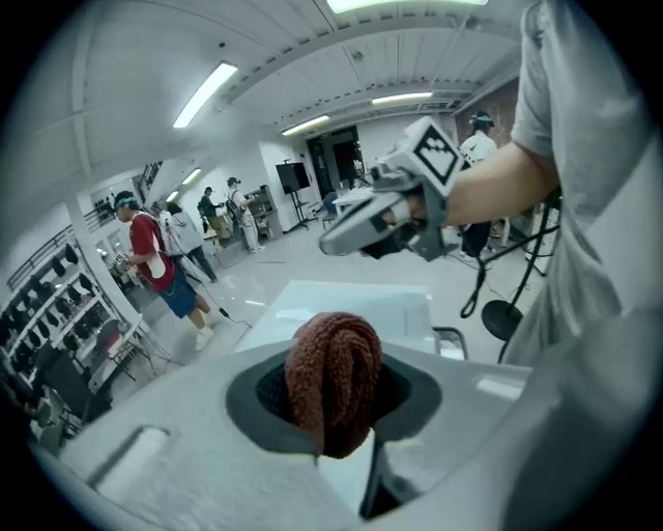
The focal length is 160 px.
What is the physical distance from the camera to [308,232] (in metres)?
3.692

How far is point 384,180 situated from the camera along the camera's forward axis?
0.591ft

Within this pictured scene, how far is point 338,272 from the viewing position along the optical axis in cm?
202.9

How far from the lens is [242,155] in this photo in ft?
10.196

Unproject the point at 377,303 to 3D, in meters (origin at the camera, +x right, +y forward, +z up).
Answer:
(0.084, 0.263, -0.073)

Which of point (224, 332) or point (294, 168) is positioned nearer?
point (224, 332)

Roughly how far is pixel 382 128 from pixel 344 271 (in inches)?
189.79

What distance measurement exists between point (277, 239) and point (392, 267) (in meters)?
2.914

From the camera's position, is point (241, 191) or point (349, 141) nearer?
point (241, 191)

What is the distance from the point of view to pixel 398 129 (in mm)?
3662

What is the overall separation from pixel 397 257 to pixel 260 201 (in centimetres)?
351.4

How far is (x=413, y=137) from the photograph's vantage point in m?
0.127

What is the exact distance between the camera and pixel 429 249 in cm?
18.9

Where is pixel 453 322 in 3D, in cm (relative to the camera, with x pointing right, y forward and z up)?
(103.0, 105.9, -50.6)

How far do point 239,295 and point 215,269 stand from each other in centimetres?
167.5

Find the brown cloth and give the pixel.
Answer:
(333,373)

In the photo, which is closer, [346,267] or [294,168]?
[346,267]

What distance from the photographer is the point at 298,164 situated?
368.7cm
